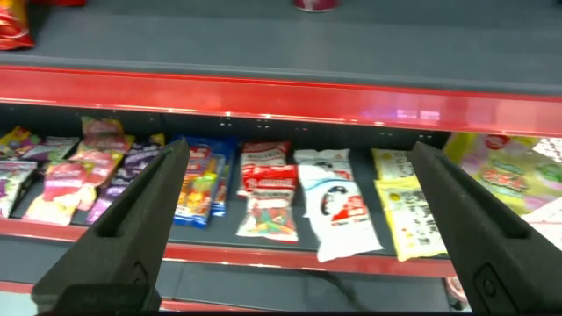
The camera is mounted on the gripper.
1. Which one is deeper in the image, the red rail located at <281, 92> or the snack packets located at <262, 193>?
the snack packets
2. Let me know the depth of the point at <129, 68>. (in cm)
29.7 cm
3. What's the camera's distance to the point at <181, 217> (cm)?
61.6 cm
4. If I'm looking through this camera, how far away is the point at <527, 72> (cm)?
29.0 cm
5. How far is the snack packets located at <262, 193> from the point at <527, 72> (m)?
0.483 m
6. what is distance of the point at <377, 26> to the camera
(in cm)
35.9 cm
